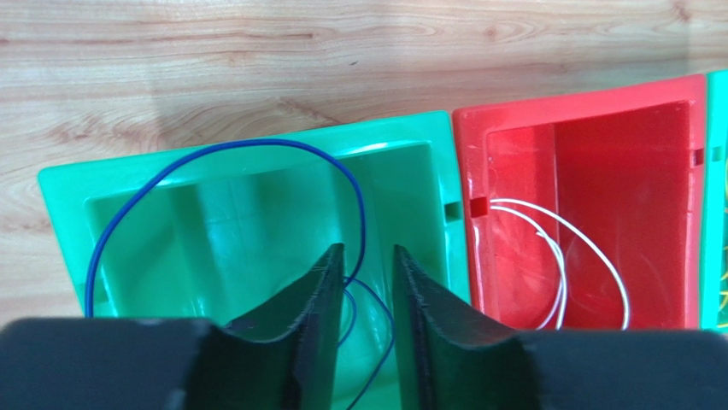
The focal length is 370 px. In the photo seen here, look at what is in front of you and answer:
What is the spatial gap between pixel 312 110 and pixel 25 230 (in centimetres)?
13.7

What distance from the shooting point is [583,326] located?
0.240 meters

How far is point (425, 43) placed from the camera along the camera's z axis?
0.198m

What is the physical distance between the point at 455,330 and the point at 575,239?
0.204 m

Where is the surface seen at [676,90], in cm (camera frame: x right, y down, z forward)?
(12.8, -4.9, 15.2)

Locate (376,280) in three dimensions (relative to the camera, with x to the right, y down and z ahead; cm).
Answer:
(0.4, 4.1, 20.7)

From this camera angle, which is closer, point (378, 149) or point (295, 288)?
point (295, 288)

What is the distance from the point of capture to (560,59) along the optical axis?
224 millimetres

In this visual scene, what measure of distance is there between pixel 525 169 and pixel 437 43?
92mm

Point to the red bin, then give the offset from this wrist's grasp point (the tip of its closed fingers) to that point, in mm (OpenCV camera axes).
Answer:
[582, 102], offset (81, -58, -11)

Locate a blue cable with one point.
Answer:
(257, 142)

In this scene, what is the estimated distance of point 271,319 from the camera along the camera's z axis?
75mm

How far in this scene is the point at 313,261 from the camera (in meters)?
0.196

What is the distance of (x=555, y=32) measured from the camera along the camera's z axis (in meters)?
0.220

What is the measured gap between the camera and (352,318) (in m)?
0.208

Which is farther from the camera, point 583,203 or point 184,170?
point 583,203

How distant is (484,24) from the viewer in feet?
0.676

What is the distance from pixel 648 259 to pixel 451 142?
0.484ft

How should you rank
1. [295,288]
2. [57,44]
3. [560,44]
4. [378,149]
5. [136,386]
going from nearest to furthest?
[136,386], [295,288], [378,149], [57,44], [560,44]
